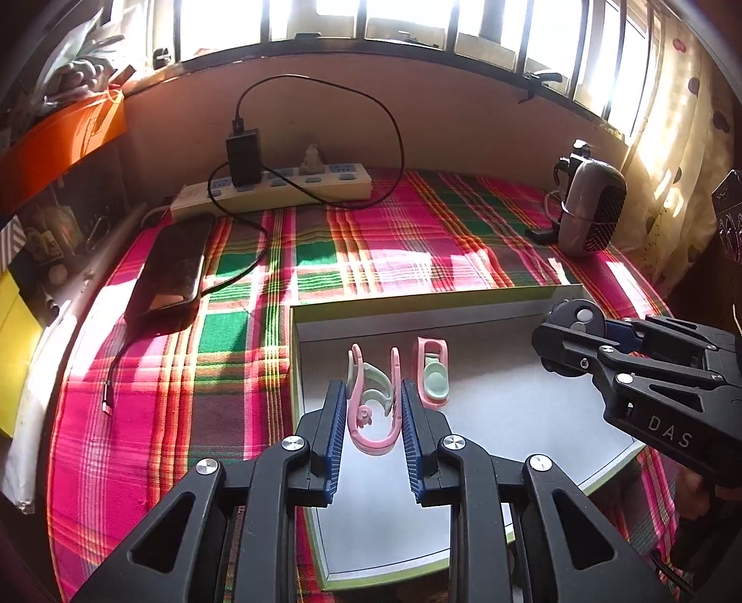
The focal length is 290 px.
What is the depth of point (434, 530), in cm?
11.3
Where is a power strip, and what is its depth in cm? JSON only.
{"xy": [343, 181], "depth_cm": 31.2}
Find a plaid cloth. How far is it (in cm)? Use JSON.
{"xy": [204, 390], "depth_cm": 15.6}
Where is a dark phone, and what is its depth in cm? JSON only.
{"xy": [166, 296], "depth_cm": 18.7}
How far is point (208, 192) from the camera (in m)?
0.264
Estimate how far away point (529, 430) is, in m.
0.152
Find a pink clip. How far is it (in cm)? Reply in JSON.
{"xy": [434, 371], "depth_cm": 15.3}
